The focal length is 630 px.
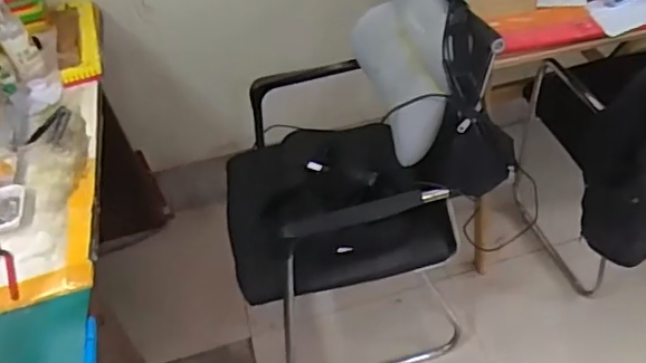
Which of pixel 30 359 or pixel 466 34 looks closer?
pixel 30 359

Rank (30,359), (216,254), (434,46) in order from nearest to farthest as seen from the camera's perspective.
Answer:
(30,359) < (434,46) < (216,254)

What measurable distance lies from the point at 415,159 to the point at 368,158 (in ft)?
0.700

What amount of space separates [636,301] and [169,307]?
1.270 metres

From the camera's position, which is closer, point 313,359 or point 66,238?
point 66,238

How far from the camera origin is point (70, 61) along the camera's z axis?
144.8cm

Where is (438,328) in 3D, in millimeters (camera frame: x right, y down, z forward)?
(300, 382, 1584)

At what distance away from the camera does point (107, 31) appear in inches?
68.87

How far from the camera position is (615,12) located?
138.2 cm

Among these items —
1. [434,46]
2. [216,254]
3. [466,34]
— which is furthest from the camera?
[216,254]

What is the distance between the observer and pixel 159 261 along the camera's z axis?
1893 millimetres

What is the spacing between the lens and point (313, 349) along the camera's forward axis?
1.651 metres

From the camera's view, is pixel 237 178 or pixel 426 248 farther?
pixel 237 178

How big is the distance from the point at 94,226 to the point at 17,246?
0.396ft

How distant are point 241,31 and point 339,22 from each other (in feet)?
0.951

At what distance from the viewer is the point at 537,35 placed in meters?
1.369

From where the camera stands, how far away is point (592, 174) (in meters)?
1.348

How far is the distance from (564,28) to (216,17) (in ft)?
3.244

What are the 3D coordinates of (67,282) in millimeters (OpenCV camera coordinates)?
(-403, 162, 1059)

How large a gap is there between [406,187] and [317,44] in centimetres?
73.5

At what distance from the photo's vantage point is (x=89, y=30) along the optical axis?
155.6 cm

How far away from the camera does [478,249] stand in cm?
171.7

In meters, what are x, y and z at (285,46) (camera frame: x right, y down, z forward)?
(-0.108, -0.412, 1.971)
